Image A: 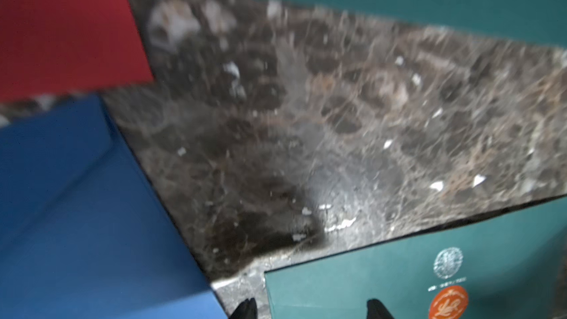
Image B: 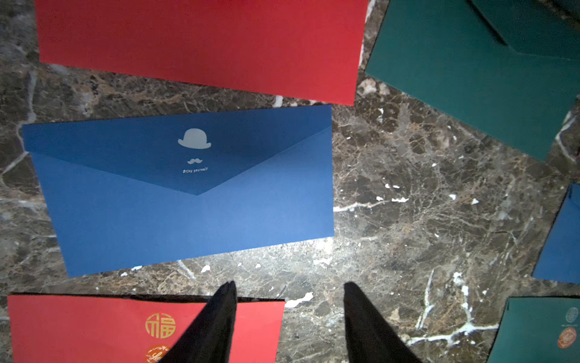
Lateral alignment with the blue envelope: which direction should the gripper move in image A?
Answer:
left
